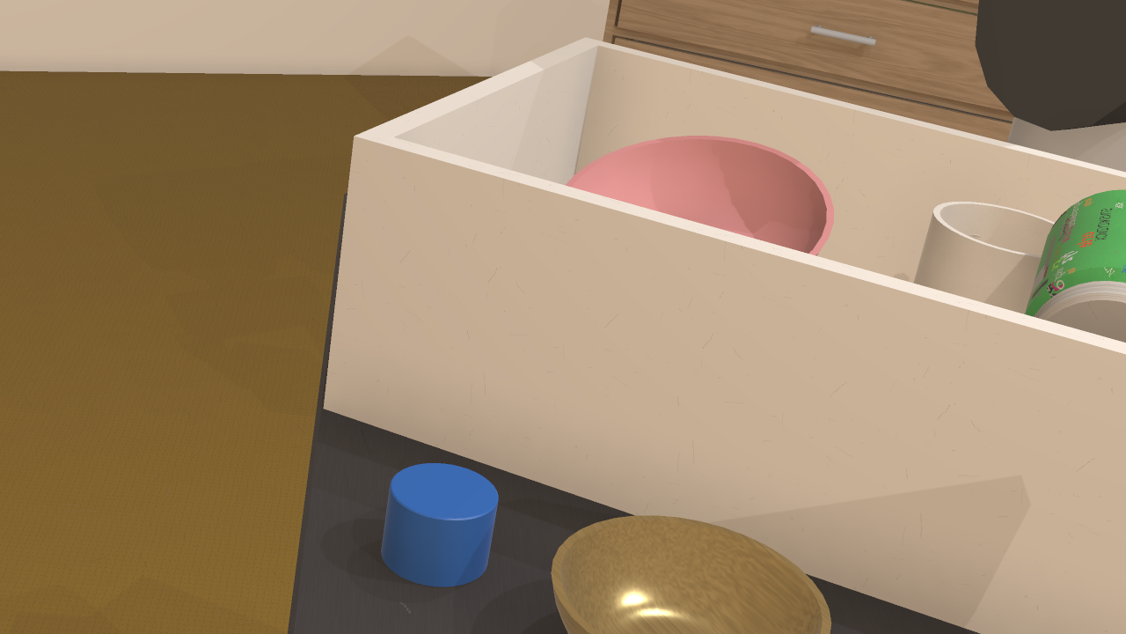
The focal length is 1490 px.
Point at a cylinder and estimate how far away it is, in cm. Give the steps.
Location: (439, 525)
Edge pixels: (430, 586), (448, 464)
Size in pixels = √((448 - 430)² + (586 - 464)²) = 123 px
True size ≈ 4.5 cm
Distance from the camera = focal length × true size / size in pixels = 1490 × 4.5 / 123 = 54.5 cm
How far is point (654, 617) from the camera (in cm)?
51.8
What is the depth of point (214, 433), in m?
2.056
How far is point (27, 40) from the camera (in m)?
3.411
